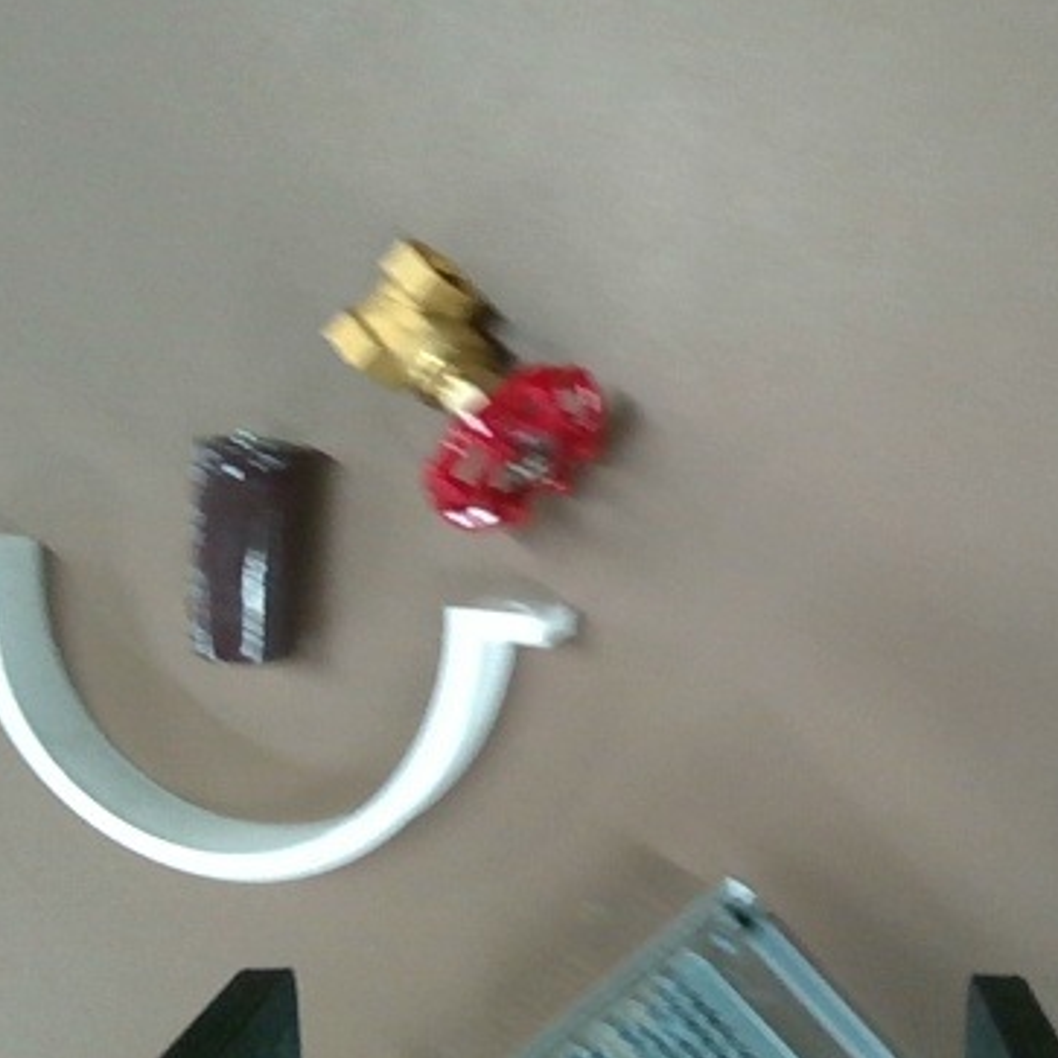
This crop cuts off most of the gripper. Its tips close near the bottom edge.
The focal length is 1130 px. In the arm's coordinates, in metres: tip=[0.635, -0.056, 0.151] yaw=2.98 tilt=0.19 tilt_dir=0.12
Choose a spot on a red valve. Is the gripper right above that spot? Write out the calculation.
Red valve: pixel (523, 447)
Going straight down, the gripper lands at: (765, 751)
Gap right in the image ≈ -0.053 m
Gap up in the image ≈ 0.086 m
Image right, in the arm's axes = (cos(yaw), sin(yaw)) = (cos(2.98), sin(2.98)) = (-0.987, 0.161)
Image up, in the arm's axes = (-sin(yaw), cos(yaw)) = (-0.161, -0.987)
Move = gap right · image right + gap up · image up = -0.053 · (-0.987, 0.161) + 0.086 · (-0.161, -0.987) = (0.038, -0.093) m
New position = tip + move = (0.635, -0.056) + (0.038, -0.093) = (0.673, -0.149) m
Distance to move = √(0.038² + (-0.093)²) = 0.100 m
Lined up (within 0.02 m)? 0.100 ≥ 0.02, so no
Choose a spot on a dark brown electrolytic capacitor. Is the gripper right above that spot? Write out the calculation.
Dark brown electrolytic capacitor: pixel (257, 485)
Going straight down, the gripper lands at: (765, 751)
Gap right in the image ≈ -0.135 m
Gap up in the image ≈ 0.077 m
Image right, in the arm's axes = (cos(yaw), sin(yaw)) = (cos(2.98), sin(2.98)) = (-0.987, 0.161)
Image up, in the arm's axes = (-sin(yaw), cos(yaw)) = (-0.161, -0.987)
Move = gap right · image right + gap up · image up = -0.135 · (-0.987, 0.161) + 0.077 · (-0.161, -0.987) = (0.121, -0.098) m
New position = tip + move = (0.635, -0.056) + (0.121, -0.098) = (0.756, -0.154) m
Distance to move = √(0.121² + (-0.098)²) = 0.156 m
Lined up (within 0.02 m)? 0.156 ≥ 0.02, so no
